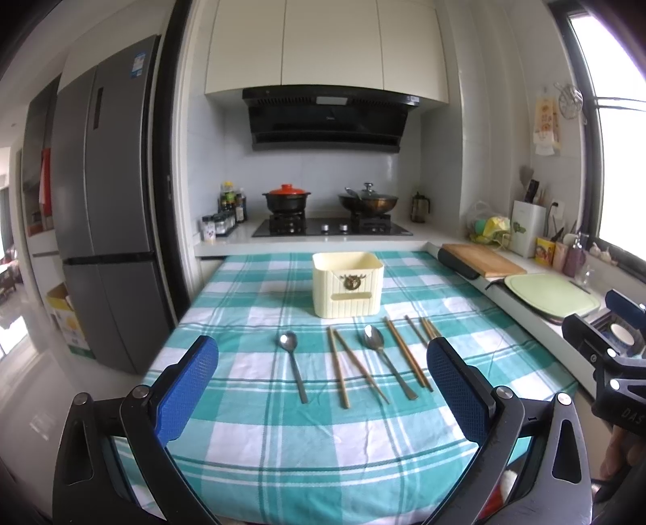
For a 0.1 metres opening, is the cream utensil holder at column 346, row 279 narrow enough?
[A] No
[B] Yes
[A]
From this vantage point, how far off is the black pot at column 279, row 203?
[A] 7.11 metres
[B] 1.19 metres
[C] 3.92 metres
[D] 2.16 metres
[B]
